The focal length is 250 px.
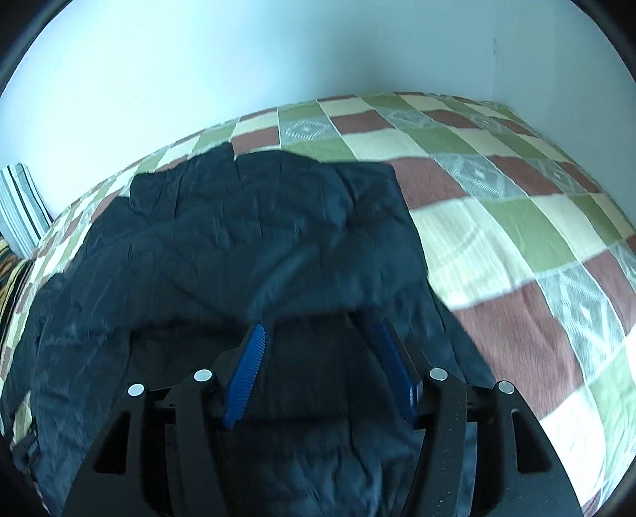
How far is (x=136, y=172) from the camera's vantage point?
1.494ft

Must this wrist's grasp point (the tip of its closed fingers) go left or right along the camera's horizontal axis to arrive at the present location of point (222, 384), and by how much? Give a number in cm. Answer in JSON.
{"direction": "left", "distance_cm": 3.5}

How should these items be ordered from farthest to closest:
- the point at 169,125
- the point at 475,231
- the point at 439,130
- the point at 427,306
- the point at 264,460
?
the point at 169,125 > the point at 439,130 > the point at 475,231 > the point at 427,306 > the point at 264,460

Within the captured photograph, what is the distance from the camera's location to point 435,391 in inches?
2.62

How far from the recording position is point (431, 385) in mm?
69

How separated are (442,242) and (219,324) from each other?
0.185 m

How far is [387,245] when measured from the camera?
0.157 metres

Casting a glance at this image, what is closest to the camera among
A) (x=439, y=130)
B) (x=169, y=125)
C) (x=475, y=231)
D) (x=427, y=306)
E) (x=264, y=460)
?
(x=264, y=460)

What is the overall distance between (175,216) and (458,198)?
314mm

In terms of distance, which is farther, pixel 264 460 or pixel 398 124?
pixel 398 124

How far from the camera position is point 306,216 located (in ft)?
0.650

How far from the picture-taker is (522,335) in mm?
123

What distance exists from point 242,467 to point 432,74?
84.1 cm

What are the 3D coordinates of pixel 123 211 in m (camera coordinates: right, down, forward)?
(-0.296, -0.081, 0.269)

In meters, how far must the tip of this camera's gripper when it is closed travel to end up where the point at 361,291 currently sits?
0.034

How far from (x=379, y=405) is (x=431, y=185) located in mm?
224

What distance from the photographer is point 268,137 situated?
1.261 ft

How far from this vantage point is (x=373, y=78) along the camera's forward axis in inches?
19.51

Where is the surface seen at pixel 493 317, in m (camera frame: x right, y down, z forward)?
(0.122, 0.037, 0.138)

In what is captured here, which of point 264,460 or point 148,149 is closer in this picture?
point 264,460

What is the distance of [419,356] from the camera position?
8.3cm

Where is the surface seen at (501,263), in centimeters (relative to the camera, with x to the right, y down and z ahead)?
(15.1, -0.2, 16.4)

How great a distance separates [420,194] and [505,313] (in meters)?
0.146

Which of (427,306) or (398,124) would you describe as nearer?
(427,306)

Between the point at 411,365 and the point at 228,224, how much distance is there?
0.627 ft

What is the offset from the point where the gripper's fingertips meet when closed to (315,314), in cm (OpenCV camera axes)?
(-0.5, -0.6, 2.0)

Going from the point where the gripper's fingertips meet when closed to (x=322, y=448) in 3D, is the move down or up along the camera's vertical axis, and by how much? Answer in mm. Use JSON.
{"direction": "down", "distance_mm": 62}
